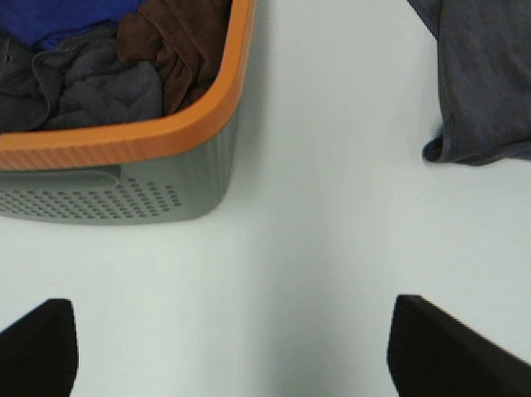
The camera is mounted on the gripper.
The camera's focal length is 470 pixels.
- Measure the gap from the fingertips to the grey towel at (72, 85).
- 29.7 cm
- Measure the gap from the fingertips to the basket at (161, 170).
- 16.9 cm
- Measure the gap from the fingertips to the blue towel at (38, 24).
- 36.4 cm
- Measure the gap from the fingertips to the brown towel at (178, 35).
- 31.3 cm
